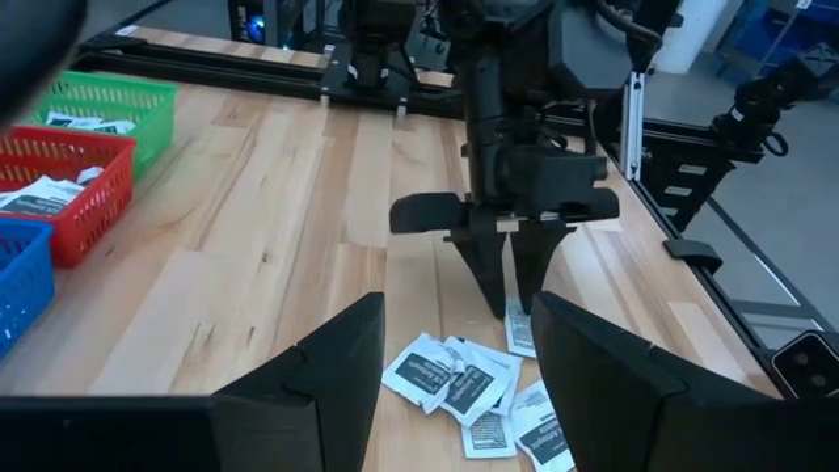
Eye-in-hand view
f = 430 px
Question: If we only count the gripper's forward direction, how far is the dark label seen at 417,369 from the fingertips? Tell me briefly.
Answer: 15.2 centimeters ahead.

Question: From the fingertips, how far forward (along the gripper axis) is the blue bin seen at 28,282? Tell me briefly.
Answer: About 13.7 centimeters, forward only.

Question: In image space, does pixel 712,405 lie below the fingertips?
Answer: Yes.

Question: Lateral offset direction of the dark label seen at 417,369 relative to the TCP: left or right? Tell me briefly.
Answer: Confirmed: left.

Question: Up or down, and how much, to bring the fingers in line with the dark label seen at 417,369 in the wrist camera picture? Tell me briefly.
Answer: Approximately 13.1 centimeters down.

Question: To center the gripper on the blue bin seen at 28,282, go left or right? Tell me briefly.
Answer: Left, I think.

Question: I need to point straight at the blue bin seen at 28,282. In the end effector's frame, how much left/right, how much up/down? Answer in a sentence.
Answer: The gripper should go 25.4 centimeters left and 5.8 centimeters down.

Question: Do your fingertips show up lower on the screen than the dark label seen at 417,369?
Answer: No.

